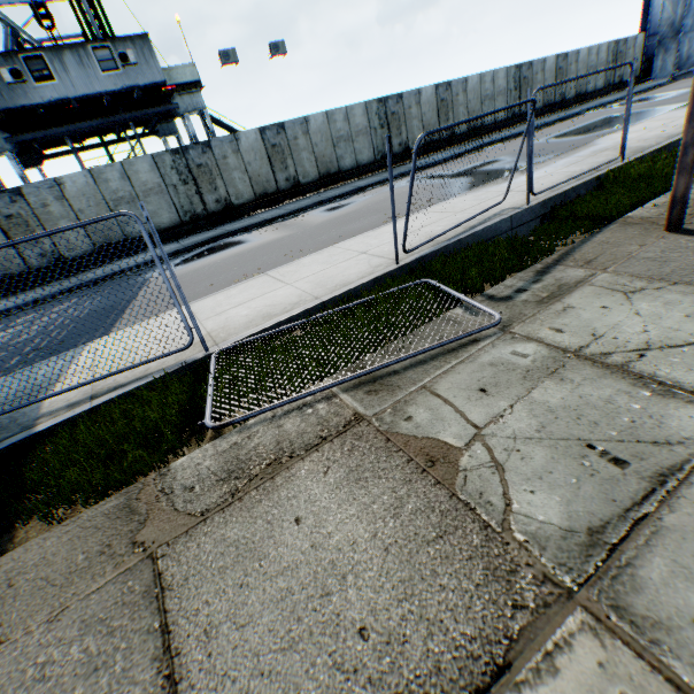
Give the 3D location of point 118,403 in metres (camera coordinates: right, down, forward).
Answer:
(-2.99, 0.75, 4.80)

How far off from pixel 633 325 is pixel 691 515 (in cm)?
222

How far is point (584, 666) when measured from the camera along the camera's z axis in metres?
1.69

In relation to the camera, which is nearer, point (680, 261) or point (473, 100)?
point (680, 261)

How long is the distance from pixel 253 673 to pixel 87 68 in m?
22.6

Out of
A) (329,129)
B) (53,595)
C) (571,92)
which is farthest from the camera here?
(571,92)

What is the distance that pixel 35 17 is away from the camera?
63.1ft

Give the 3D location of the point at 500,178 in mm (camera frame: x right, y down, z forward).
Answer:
(4789, -5255, 11579)

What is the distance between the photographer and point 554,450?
107 inches

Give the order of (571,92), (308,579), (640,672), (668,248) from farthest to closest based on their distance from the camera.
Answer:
(571,92) → (668,248) → (308,579) → (640,672)

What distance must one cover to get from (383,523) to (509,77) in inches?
1174

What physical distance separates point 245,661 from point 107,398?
426 centimetres

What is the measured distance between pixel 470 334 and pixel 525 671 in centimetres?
305

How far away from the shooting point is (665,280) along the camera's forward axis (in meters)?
4.35

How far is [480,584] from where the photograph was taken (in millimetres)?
2081

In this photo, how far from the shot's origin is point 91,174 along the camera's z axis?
1461cm

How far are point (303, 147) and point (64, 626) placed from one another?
65.5 ft

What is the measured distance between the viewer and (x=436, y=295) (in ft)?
17.6

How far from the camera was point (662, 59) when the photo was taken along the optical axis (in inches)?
1230

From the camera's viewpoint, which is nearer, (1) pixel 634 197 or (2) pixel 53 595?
(2) pixel 53 595

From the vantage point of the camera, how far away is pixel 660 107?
1819 cm

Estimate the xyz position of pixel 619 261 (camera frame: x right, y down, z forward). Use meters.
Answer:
(3.71, -1.16, 5.04)

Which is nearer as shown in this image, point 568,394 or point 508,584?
point 508,584
